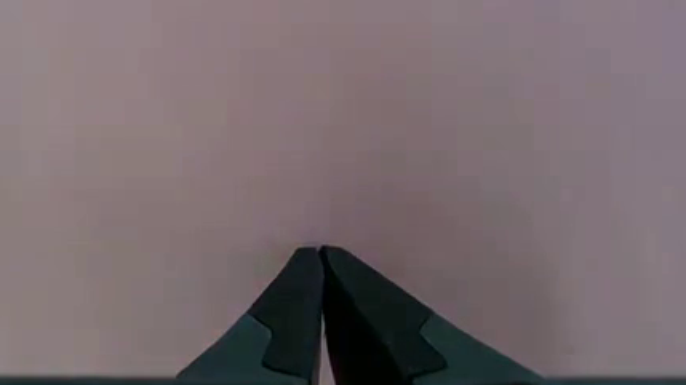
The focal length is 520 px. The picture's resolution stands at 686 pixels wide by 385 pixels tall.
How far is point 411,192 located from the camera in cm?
9.6

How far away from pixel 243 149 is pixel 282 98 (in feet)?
0.043

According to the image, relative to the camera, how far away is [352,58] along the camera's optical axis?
0.093 metres

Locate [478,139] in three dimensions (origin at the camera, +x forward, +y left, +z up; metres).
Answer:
(0.092, -0.023, 0.009)

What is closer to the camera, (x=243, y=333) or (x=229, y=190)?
(x=243, y=333)

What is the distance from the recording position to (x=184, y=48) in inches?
3.90

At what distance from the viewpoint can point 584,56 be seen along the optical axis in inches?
3.36

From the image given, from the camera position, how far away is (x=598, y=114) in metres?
0.087

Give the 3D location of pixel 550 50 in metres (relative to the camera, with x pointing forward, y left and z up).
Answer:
(0.086, -0.033, 0.023)

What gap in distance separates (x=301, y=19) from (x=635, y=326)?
7.8cm

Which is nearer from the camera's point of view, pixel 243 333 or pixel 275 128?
pixel 243 333

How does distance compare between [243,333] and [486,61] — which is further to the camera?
[486,61]

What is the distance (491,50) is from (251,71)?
0.043 meters

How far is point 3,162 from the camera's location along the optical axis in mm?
114

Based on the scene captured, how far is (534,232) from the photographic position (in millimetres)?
93

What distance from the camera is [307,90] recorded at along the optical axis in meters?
0.096

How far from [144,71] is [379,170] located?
5.2cm

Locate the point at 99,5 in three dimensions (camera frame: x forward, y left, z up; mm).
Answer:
(101, 50, 39)

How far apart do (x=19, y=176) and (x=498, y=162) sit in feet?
0.345

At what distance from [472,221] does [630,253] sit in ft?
0.082

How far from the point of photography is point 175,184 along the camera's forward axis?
106 millimetres
